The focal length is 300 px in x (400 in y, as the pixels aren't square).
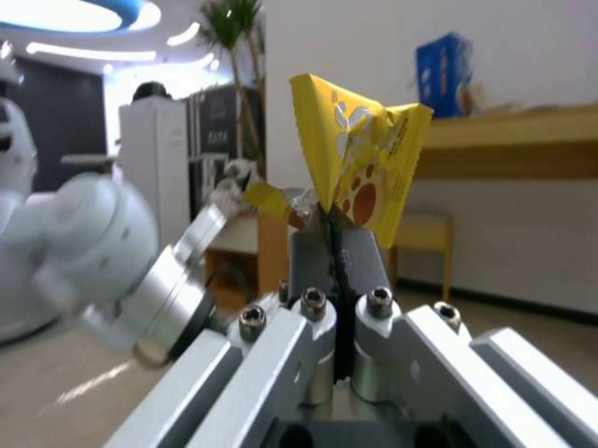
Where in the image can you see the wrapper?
(361, 155)

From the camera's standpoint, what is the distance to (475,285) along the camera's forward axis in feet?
5.959

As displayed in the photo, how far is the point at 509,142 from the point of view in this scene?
1.336 meters

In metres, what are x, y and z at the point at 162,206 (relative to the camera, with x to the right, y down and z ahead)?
(-1.093, -0.107, 2.420)

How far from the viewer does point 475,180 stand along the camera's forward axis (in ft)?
5.917

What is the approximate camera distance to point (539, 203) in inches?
64.53

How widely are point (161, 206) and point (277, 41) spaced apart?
137.7 cm

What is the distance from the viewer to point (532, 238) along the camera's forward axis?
5.445 ft

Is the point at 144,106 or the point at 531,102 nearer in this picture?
the point at 531,102

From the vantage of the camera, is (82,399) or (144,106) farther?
(144,106)

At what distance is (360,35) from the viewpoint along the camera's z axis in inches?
81.42

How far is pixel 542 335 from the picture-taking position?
143.2 cm

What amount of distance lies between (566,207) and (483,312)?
57.9 centimetres

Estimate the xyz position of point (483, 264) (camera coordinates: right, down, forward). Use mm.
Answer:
(1092, 179, 1795)

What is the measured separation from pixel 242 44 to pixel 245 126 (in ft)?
2.133

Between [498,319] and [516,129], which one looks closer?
[516,129]

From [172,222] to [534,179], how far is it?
250.1 cm

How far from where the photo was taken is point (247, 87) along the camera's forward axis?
10.922 feet
